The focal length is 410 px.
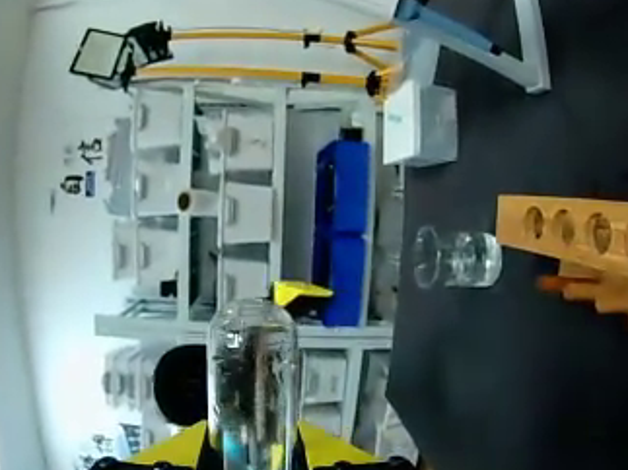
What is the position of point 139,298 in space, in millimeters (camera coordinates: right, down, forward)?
(-1027, 363, 2245)

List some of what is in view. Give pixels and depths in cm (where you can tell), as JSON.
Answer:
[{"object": "tube", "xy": [251, 408], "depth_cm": 9.3}, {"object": "glass beaker", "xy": [459, 257]}]

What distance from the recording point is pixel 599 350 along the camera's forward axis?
0.248 metres

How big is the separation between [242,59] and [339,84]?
78.6cm

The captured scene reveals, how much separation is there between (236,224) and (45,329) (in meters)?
1.637

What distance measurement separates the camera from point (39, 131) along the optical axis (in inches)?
84.13

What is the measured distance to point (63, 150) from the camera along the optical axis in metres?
2.171

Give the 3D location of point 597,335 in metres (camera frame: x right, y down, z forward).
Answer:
(0.221, 0.067, 0.253)

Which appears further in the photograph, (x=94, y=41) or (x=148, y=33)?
(x=148, y=33)

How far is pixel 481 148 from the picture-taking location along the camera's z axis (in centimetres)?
45.7

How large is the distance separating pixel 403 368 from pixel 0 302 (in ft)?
8.139

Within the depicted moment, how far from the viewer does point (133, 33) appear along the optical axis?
165.3 centimetres

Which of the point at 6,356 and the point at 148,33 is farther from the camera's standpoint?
the point at 6,356

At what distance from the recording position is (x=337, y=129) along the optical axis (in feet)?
7.736

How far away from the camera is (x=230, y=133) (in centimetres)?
175.4

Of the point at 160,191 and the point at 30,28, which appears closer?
the point at 160,191

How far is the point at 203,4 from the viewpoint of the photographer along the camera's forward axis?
2.192 metres

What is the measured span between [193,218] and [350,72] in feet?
4.023
